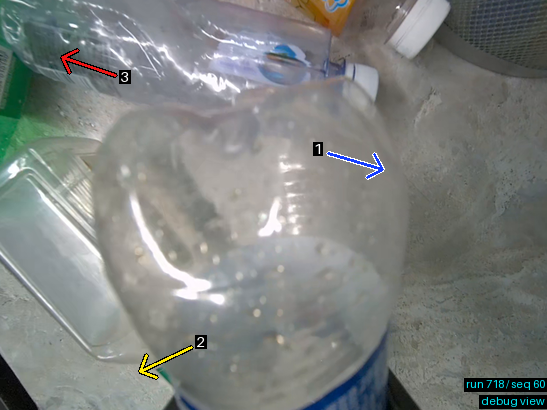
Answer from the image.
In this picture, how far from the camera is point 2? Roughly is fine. 0.21 meters
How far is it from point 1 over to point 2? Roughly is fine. 0.20 meters
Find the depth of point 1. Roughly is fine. 0.19 meters
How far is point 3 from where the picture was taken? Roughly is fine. 0.16 meters
